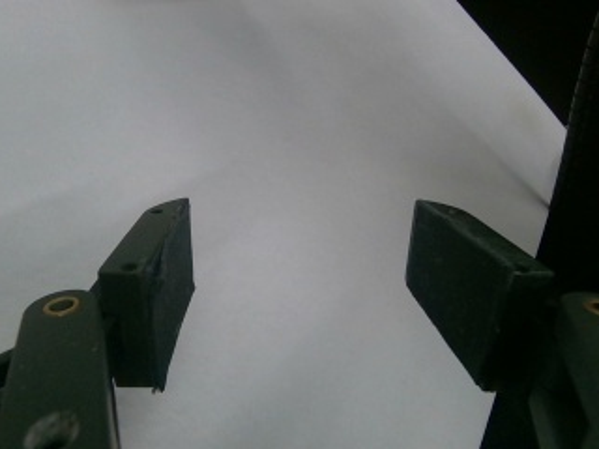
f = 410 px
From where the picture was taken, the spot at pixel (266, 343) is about 0.161 metres away.
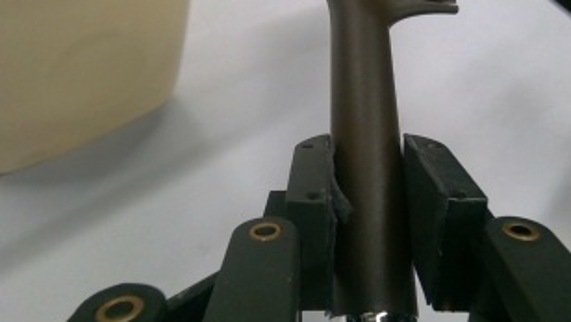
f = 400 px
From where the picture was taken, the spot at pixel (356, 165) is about 0.089 metres away.
